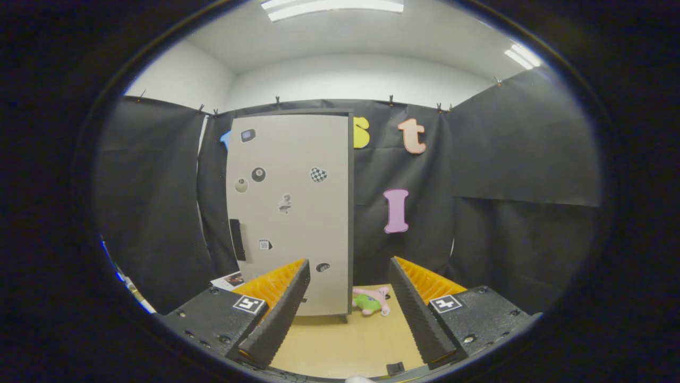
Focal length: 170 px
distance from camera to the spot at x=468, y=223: 834 mm
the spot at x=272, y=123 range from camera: 461 mm
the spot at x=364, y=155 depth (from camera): 1024 mm
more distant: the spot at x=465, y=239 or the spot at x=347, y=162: The spot at x=465, y=239
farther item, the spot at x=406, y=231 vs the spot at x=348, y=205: The spot at x=406, y=231
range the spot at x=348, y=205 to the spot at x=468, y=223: 833 mm
